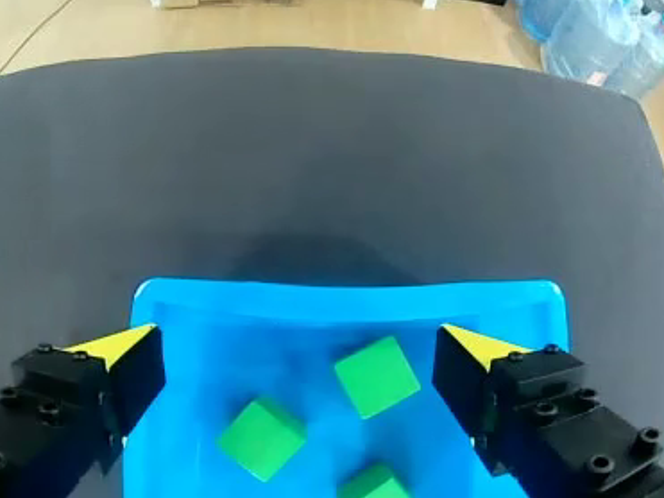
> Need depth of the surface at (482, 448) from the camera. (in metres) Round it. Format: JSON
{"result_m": 0.08}
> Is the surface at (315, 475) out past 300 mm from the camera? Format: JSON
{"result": false}
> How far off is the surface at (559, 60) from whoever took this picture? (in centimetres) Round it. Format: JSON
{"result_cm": 103}
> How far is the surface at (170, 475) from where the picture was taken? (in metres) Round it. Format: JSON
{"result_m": 0.14}
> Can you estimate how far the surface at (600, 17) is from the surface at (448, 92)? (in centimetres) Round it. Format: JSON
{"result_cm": 106}
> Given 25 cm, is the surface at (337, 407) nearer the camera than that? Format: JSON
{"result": true}
